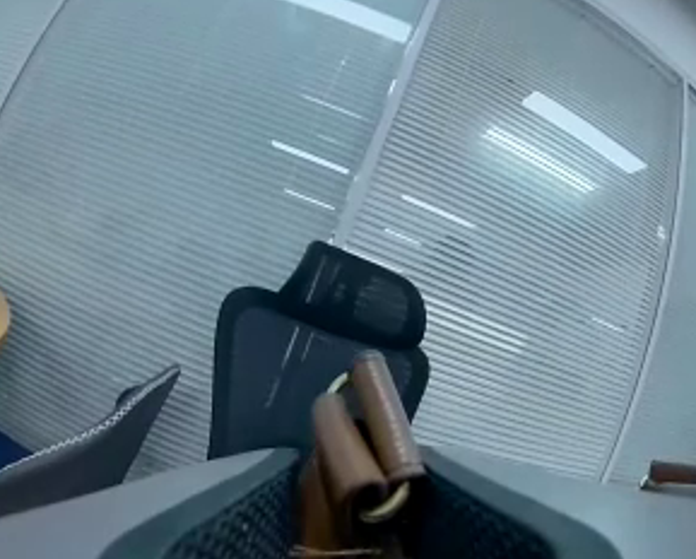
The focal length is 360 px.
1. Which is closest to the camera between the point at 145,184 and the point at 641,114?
the point at 145,184
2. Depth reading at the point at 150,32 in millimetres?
829 millimeters
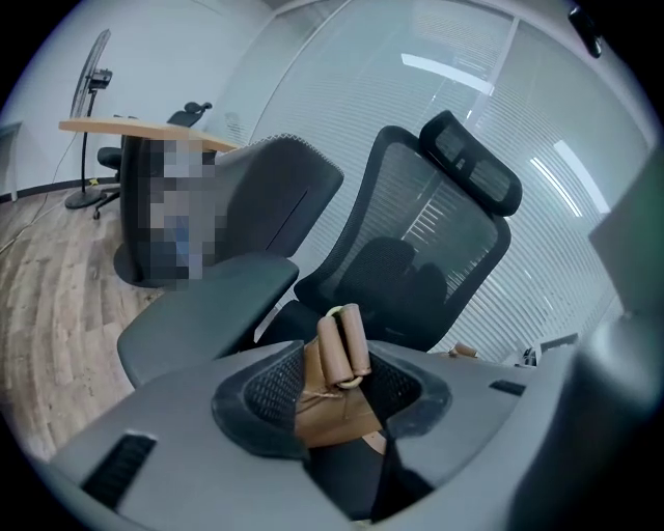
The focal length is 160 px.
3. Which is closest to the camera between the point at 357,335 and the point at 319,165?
the point at 357,335
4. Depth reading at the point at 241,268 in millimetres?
186 millimeters
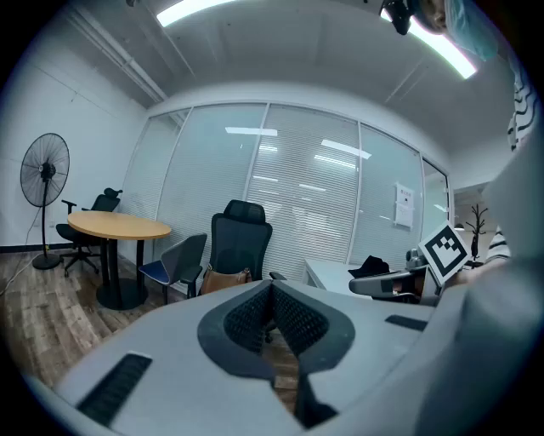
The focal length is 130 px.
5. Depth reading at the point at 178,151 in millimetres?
1271 millimeters
